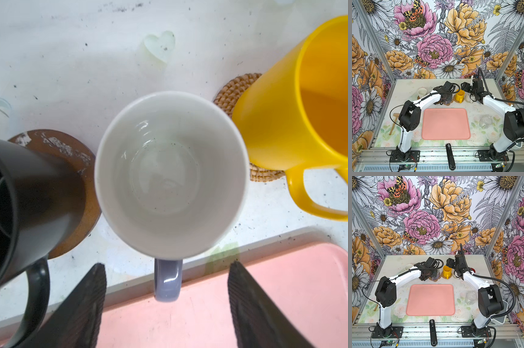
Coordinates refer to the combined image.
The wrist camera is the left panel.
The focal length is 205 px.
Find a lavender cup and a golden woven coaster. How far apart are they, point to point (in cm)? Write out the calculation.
Lavender cup: pixel (171, 173), depth ≈ 20.0 cm
Golden woven coaster: pixel (234, 91), depth ≈ 21.6 cm
Difference in the image plane ≈ 10.4 cm
Depth difference = 21.6 - 20.0 = 1.6 cm
Total distance = √(difference in the image plane² + depth difference²) = √(10.4² + 1.6²) = 10.5 cm
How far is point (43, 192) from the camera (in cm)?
11.5
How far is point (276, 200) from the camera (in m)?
0.21
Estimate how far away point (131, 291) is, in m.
0.19
